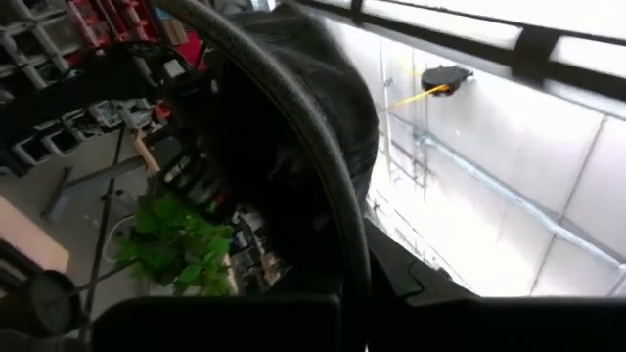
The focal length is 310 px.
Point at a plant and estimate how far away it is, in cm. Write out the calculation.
Pixel: (177, 245)
Endpoints: (135, 224), (227, 278)
Apparent span = √((227 − 135)² + (278 − 224)²) = 107 px
Actual span ≈ 18.5 cm
Depth = focal length × actual span / apparent span = 310 × 18.5 / 107 = 53.6 cm
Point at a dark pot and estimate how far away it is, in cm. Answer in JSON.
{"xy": [40, 313], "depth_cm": 52.8}
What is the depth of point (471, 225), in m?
3.128
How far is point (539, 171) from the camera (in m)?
2.197
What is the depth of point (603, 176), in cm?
182.1
